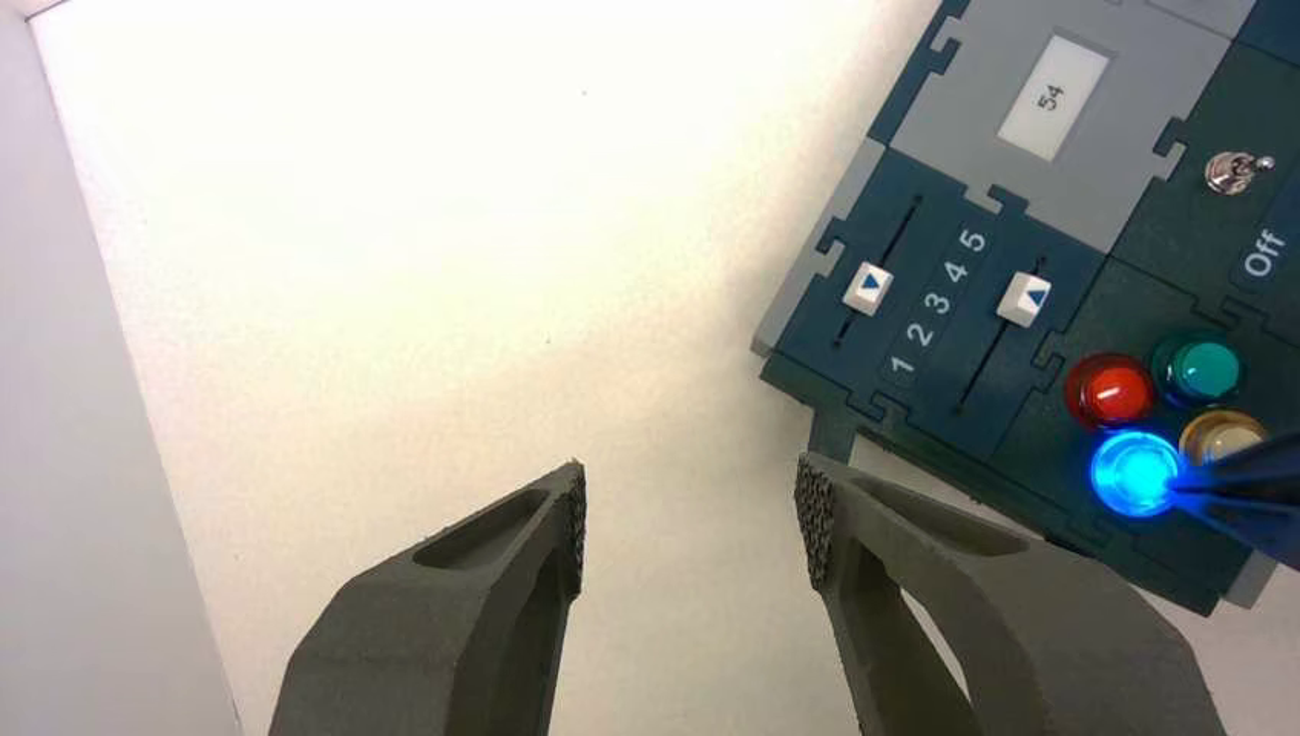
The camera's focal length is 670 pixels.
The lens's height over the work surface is 37.2 cm.
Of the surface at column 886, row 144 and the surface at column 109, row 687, the surface at column 109, row 687 is lower.
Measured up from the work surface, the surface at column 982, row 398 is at 8.7 cm.
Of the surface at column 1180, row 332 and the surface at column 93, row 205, the surface at column 1180, row 332 is higher.
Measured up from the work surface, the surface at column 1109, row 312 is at 8.6 cm.
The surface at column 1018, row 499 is 8.6 cm above the work surface.
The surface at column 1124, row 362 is 9.1 cm above the work surface.
